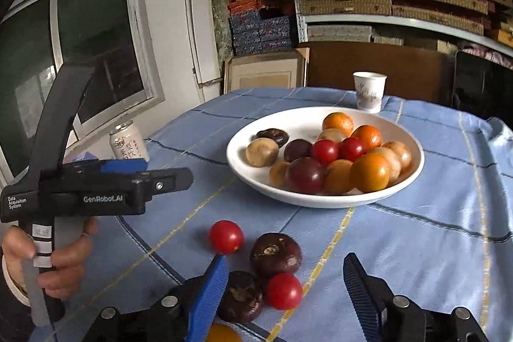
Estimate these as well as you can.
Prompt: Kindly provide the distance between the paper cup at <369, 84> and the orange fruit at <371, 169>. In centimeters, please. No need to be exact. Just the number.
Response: 32

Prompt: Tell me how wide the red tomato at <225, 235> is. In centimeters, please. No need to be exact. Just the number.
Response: 3

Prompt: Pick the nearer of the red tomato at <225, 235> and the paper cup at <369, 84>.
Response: red tomato

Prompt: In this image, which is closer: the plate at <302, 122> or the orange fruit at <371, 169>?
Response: orange fruit

